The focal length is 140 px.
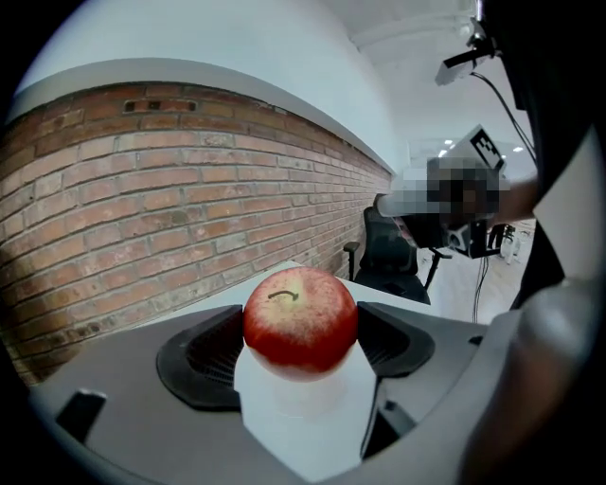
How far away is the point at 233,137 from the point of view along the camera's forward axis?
0.390 metres

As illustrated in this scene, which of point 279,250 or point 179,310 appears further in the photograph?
point 279,250

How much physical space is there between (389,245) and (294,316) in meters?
1.230

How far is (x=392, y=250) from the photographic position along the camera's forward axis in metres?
1.047

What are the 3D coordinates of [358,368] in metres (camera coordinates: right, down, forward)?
(0.107, 0.243, 0.209)

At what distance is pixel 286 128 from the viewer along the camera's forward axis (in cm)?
53.2

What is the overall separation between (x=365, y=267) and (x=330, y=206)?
0.624m

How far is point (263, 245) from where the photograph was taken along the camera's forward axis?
0.553 m

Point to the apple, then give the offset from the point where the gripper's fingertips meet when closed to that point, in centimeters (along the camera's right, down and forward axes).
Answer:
(300, 317), offset (-0.9, -1.7, -4.7)

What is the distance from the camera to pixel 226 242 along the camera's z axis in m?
0.442

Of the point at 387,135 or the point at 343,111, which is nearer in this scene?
the point at 343,111

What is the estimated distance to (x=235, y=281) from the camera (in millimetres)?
480

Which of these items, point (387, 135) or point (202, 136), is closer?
point (202, 136)

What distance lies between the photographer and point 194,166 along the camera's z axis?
32.8 cm

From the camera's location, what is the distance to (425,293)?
2.278 feet

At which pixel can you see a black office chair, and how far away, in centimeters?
(388, 257), 105.7 centimeters

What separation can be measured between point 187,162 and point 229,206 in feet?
0.619

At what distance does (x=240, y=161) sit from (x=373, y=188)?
5.017 ft

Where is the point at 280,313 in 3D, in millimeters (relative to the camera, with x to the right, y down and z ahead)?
(-11, 35, 65)
